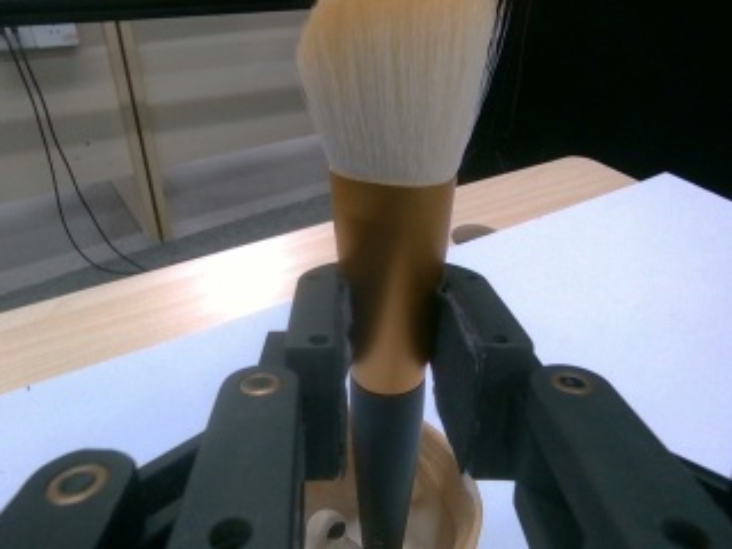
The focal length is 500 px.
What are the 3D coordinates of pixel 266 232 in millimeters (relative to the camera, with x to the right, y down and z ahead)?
(-335, -142, 1649)

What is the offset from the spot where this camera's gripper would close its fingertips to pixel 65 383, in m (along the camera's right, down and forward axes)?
(-0.166, 0.051, 0.144)

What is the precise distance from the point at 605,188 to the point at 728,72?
0.606 m

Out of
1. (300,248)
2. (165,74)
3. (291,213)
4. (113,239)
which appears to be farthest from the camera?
(291,213)

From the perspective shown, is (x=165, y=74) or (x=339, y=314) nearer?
(x=339, y=314)

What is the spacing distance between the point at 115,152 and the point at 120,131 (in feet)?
0.183

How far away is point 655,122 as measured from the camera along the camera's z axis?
1060 mm

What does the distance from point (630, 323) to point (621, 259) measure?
80mm

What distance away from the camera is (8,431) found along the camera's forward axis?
0.233 m

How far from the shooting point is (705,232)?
1.476 ft

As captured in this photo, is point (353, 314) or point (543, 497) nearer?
point (543, 497)

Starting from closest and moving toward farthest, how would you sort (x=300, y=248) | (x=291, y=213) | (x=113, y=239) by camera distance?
(x=300, y=248) < (x=113, y=239) < (x=291, y=213)

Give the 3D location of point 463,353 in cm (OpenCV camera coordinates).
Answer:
(1.5, 1.3, 8.0)

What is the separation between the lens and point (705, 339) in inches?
13.25

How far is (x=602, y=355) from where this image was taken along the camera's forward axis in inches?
12.41

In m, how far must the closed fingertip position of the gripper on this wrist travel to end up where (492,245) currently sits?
0.307

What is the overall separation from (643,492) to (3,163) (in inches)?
54.92

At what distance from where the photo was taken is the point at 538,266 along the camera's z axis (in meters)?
0.385

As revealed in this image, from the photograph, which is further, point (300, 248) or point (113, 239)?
point (113, 239)

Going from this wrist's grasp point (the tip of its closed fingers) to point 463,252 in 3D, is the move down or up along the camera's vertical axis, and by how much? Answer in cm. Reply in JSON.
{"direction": "up", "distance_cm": 2.5}

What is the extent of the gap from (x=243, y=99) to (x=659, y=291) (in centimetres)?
129.4

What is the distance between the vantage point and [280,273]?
38.5cm

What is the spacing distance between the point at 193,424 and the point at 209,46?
127.9cm

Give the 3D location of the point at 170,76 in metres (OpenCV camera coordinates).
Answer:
(-0.511, -0.516, 1.264)

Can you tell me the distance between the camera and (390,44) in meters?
0.069

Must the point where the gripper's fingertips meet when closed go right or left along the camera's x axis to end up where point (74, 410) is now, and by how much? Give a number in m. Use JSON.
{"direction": "left", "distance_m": 0.153}

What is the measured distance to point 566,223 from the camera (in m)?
0.444
